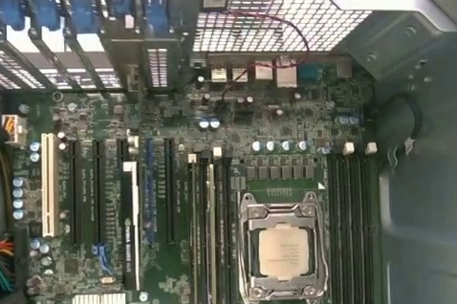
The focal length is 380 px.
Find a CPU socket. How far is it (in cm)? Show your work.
Position in the image: (282, 258)
Edge pixels: (280, 204), (284, 299)
Span in pixels = √((284 - 280)² + (299 - 204)²) = 95 px
Actual span ≈ 8.3 cm
Depth = focal length × actual span / span in pixels = 380 × 8.3 / 95 = 33.2 cm
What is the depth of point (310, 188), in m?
0.336
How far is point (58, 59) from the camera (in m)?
0.255
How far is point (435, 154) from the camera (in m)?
0.271
